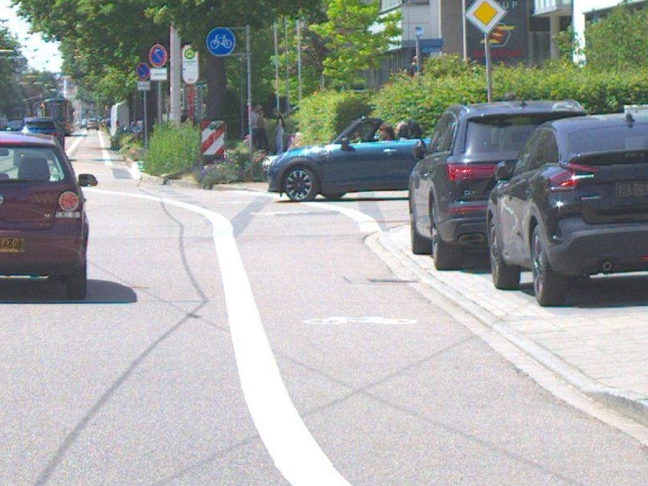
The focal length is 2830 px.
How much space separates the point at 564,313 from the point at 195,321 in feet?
9.64

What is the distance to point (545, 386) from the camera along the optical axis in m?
17.0

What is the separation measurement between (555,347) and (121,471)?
715 centimetres

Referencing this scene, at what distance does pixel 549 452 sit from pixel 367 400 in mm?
2637

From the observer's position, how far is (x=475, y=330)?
21.3m

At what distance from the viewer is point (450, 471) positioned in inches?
499

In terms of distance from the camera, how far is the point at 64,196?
24.0 m

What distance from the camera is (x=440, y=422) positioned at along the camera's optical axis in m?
14.7

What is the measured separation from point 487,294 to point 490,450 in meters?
11.9

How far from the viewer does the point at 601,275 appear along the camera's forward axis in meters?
23.2

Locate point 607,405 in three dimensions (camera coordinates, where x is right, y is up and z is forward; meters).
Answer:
(1.58, -0.90, 15.90)

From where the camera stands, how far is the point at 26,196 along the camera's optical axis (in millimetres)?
23889

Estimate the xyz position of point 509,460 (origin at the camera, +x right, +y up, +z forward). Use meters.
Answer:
(0.85, -0.99, 13.03)

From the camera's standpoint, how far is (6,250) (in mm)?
23763

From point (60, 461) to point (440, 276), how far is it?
52.7 ft

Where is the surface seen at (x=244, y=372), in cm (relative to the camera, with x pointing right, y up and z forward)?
(-50, -80, 1777)

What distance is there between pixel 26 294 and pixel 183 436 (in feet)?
37.0

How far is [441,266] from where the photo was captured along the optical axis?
29822 mm
